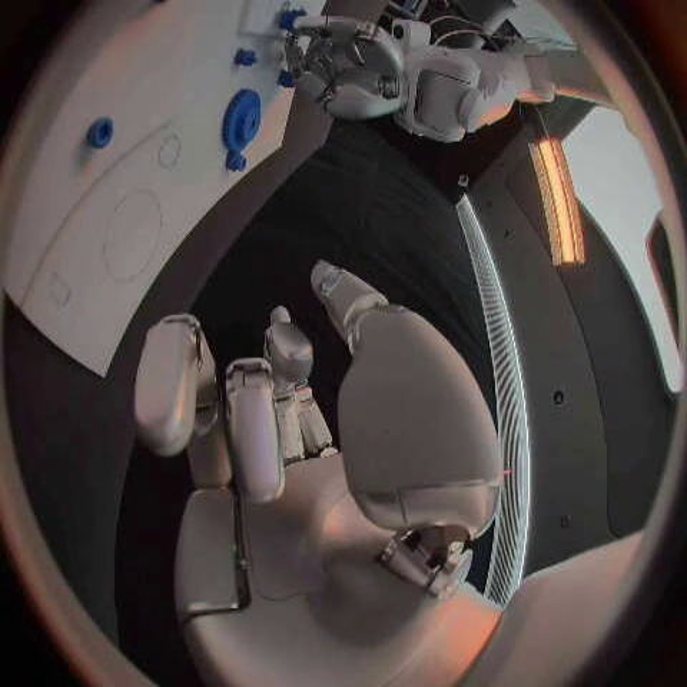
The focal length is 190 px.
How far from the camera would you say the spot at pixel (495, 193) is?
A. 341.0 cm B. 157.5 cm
B.
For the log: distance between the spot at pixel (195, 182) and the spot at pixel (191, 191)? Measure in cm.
0.8 cm
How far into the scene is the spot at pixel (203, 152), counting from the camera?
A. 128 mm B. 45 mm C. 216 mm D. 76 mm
A.
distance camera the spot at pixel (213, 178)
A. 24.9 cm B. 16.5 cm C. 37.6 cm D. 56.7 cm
B.
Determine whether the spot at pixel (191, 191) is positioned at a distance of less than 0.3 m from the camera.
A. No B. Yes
B.
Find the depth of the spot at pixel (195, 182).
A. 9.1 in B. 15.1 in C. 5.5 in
C.
